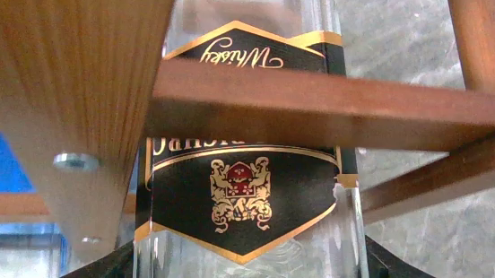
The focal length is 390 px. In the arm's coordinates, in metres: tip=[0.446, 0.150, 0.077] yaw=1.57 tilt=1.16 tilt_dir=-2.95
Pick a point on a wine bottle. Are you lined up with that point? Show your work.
Wine bottle: at (247, 205)
Spot straight below the gripper: (261, 242)
Error right in the picture ≈ 0.019 m (measured parallel to the ground, though from here the point appears left of the landing spot)
Error up in the picture ≈ 0.003 m
Picture right, in the arm's axes = (cos(yaw), sin(yaw)) = (cos(1.57), sin(1.57)) = (0.001, 1.000)
Picture up, in the arm's axes = (-sin(yaw), cos(yaw)) = (-1.000, 0.001)
Move = error right × picture right + error up × picture up = 0.019 × (0.001, 1.000) + 0.003 × (-1.000, 0.001) = (-0.003, 0.019) m
New position = tip + move = (0.446, 0.150) + (-0.003, 0.019) = (0.443, 0.169) m
Length of the move = √((-0.003)² + 0.019²) = 0.019 m
Lined up (within 0.02 m)? 0.019 < 0.02, so yes
